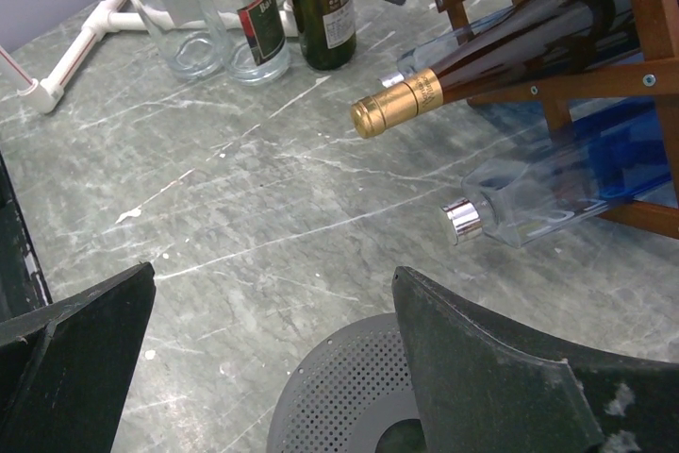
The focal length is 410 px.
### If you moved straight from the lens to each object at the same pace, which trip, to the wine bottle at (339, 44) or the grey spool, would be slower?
the wine bottle

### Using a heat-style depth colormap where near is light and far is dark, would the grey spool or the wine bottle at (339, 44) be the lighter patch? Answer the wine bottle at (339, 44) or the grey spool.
the grey spool

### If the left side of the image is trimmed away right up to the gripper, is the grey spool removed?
no

